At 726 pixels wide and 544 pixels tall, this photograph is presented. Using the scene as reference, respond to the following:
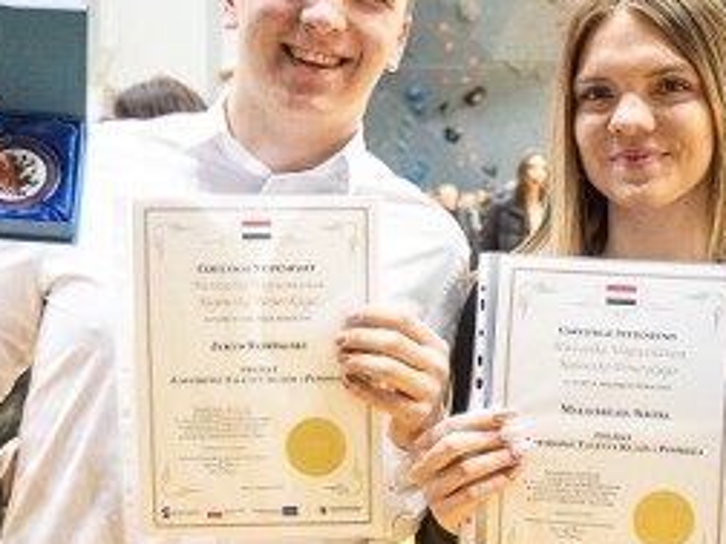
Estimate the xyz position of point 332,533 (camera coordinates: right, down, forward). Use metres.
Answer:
(-0.03, 0.26, 1.33)

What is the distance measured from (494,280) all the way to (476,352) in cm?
8

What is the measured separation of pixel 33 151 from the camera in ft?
4.42

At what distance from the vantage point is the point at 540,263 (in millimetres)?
1401

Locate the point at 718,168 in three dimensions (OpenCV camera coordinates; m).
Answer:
(0.43, -0.12, 1.59)

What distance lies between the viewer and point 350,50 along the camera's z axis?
58.3 inches

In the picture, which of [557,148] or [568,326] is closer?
[568,326]

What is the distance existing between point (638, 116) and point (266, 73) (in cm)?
43

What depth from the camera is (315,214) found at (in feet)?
4.32

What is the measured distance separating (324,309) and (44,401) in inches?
13.8

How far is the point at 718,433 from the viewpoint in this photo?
1382 mm

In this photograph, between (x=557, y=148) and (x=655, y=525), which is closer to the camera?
(x=655, y=525)

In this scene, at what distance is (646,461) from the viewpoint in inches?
54.4

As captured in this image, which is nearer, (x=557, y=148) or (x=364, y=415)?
(x=364, y=415)

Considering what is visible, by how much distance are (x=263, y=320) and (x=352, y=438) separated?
0.48ft

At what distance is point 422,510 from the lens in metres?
1.47

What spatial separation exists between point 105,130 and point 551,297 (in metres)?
0.57

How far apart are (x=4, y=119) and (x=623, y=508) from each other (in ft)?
2.45

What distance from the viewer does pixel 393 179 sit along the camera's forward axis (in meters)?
1.60

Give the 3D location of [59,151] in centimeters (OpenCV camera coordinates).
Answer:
(-30, -12, 135)

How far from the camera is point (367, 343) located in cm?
130
